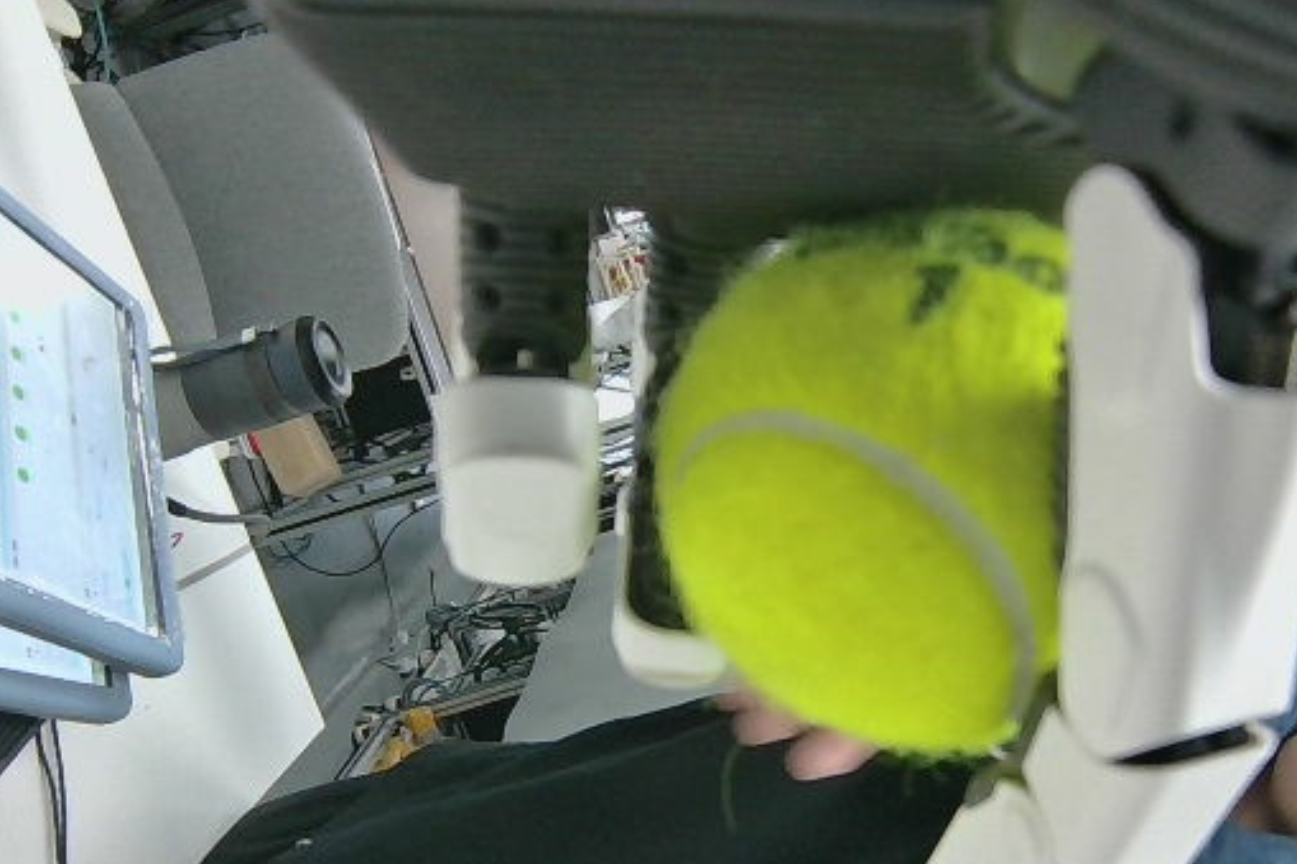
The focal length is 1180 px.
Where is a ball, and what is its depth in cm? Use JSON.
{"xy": [857, 434], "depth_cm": 9.6}
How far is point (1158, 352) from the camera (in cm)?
7.4
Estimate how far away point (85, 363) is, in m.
0.686
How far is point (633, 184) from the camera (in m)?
0.104
